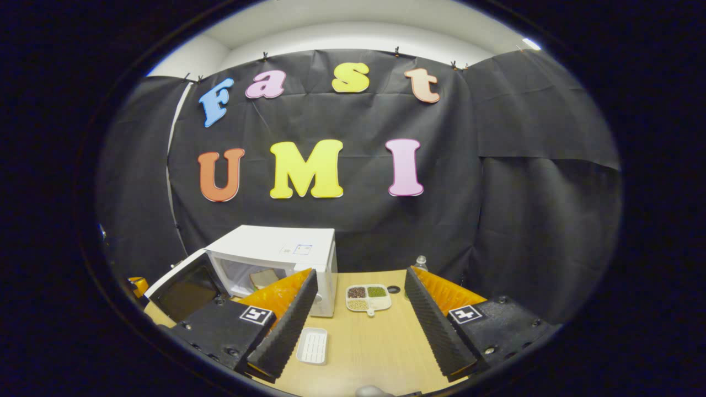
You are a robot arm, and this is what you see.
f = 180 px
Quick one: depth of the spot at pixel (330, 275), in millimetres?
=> The spot at pixel (330, 275) has a depth from the camera of 460 mm.
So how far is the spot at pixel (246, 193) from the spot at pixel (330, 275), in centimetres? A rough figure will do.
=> The straight-line distance between the spot at pixel (246, 193) and the spot at pixel (330, 275) is 65 cm.
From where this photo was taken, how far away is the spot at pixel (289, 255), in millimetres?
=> Seen from the camera, the spot at pixel (289, 255) lies at a depth of 460 mm.
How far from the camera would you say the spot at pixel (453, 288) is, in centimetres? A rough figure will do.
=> The distance from the camera to the spot at pixel (453, 288) is 10 cm.
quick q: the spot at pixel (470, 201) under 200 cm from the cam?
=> Yep.
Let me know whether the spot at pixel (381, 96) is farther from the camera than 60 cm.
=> Yep.
